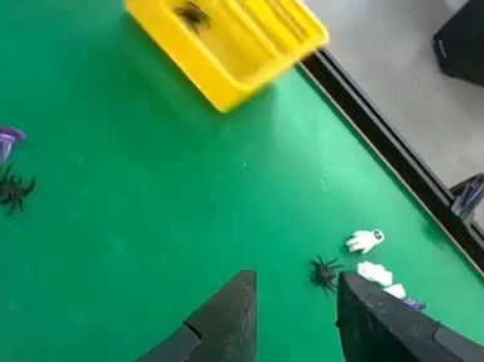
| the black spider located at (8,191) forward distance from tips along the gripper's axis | 15.2 centimetres |
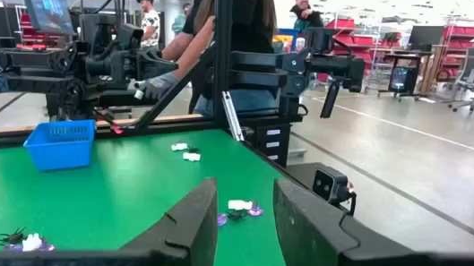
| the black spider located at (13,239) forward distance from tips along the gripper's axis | 19.3 centimetres |
